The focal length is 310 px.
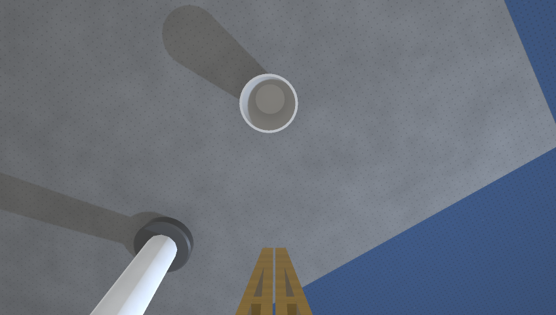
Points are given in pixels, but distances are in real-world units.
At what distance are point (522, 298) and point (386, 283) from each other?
0.667 meters

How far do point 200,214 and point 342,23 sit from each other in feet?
1.157

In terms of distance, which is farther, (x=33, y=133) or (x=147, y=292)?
(x=33, y=133)

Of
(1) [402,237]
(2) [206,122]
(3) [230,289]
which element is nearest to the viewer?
(2) [206,122]

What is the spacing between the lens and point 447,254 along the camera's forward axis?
1415mm

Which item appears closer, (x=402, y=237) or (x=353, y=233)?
(x=353, y=233)

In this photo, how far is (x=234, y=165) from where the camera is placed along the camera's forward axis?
468 mm

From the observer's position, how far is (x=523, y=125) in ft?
1.493

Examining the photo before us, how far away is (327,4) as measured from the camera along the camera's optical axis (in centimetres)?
41.2

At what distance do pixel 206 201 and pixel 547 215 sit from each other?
1.595 metres

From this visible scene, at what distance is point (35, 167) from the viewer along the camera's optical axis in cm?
46.7

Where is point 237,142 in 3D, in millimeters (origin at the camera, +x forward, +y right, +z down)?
(459, -60, -22)

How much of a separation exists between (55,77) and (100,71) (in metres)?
0.065

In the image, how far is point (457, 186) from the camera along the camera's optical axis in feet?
1.569

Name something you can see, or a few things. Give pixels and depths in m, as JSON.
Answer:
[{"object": "cup", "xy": [268, 103], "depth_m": 0.441}]

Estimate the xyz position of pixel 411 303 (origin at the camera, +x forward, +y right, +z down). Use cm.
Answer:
(148.0, 64.2, 70.2)

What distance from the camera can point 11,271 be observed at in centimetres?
51.2

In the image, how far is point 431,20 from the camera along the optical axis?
418mm
